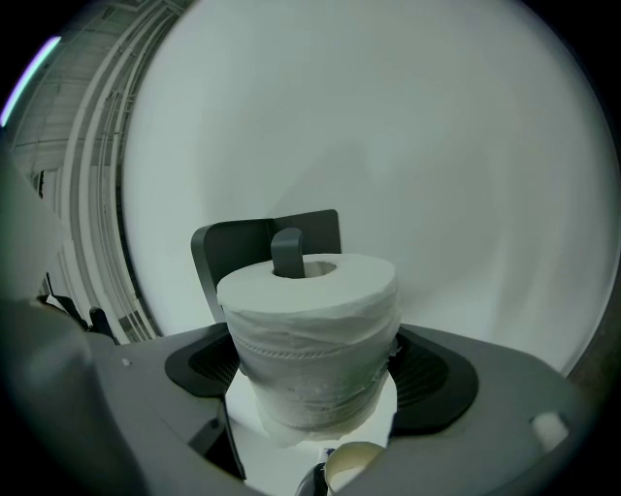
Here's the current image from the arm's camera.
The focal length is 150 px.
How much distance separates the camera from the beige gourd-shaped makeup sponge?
not in the image
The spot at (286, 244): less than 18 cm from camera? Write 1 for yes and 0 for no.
1
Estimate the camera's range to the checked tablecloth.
no checked tablecloth visible
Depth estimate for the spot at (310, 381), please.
6.4 cm
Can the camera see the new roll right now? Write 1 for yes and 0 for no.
1
